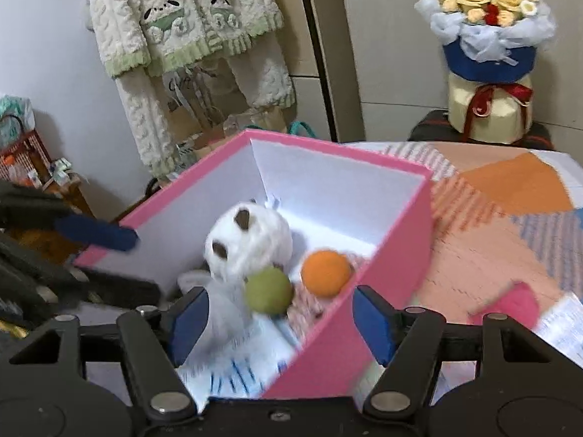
**need width of the green ball located at (269, 291)
Answer in centimetres. Leave out the unit.**
4.0

**Camera-to-green ball located at (269, 291) range, in centimetres? Leave out the unit.**
29.5

**please estimate depth for the orange ball located at (325, 268)
Answer in centimetres. Leave out the unit.**
28.7

